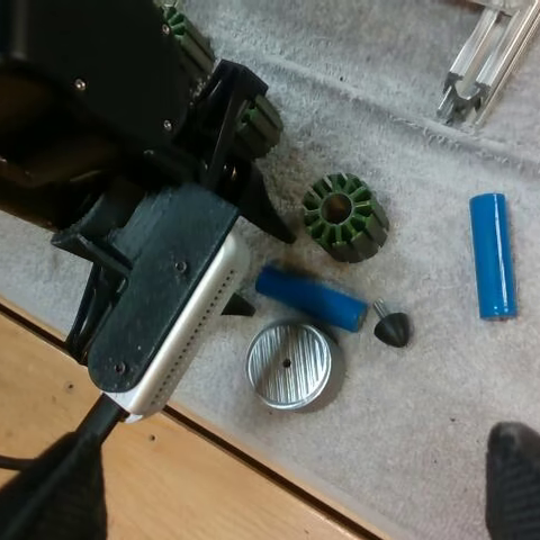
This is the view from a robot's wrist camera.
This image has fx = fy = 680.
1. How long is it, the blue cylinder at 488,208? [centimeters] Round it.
7 cm
